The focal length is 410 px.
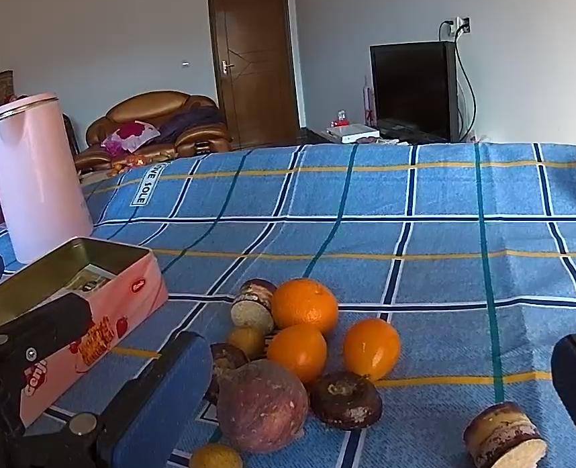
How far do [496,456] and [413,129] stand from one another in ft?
6.276

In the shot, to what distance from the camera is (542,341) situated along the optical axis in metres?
0.221

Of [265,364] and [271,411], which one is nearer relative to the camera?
[271,411]

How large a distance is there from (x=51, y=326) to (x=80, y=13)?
467.0 centimetres

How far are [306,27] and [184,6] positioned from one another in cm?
134.9

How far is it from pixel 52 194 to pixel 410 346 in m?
0.491

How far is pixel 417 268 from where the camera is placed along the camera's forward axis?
34.2 cm

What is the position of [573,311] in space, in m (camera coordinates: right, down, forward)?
(0.202, 0.060, 0.242)

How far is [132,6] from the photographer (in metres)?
3.661

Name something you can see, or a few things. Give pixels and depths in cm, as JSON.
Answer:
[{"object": "small yellow fruit", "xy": [215, 466], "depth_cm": 17.8}, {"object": "large purple passion fruit", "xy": [262, 405], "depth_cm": 18.4}]

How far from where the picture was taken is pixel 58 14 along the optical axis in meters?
3.474

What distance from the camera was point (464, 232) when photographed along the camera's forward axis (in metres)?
0.384

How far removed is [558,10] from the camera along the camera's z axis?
38.82 inches

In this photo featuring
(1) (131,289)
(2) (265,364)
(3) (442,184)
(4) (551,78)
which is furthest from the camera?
(4) (551,78)

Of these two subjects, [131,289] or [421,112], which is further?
[421,112]

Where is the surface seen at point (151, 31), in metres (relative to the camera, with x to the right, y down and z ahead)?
(-1.538, -2.052, 3.812)

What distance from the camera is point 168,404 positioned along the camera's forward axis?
0.087 metres

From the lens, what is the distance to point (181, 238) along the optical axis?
0.491 meters
